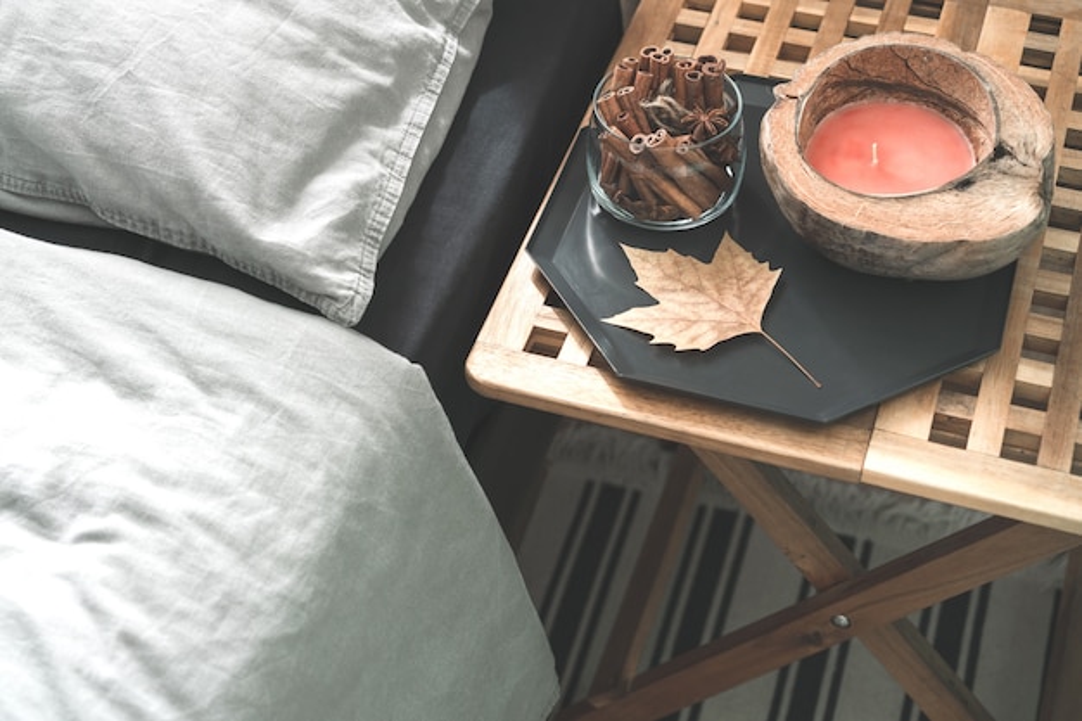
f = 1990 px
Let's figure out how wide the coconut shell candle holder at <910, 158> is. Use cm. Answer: Around 15 centimeters
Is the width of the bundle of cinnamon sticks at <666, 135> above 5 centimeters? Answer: Yes
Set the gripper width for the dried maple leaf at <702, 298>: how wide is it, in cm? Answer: Around 8 centimeters
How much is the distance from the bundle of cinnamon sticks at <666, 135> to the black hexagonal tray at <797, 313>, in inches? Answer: Around 4 inches
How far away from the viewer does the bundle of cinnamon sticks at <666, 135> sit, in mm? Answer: Around 996 millimeters
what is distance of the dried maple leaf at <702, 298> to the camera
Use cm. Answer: Around 100 centimeters
